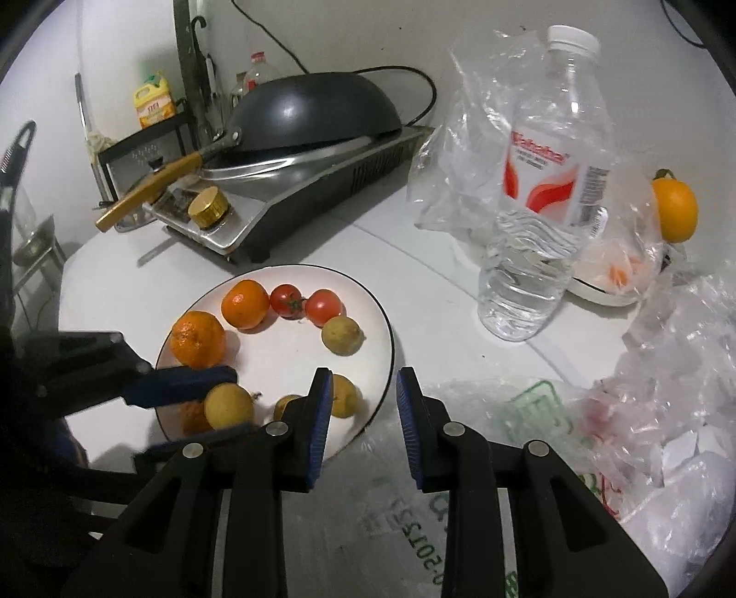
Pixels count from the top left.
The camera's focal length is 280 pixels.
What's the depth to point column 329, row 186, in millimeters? roughly 306 millimeters
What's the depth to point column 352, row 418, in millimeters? roughly 152 millimeters
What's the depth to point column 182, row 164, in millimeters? roughly 296 millimeters
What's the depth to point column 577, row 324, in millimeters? roughly 207 millimeters
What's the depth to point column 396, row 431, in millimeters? roughly 161 millimeters
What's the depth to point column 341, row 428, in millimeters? roughly 150 millimeters
